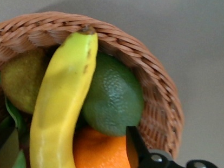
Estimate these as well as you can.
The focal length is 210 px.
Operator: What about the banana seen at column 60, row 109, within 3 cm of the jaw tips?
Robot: yep
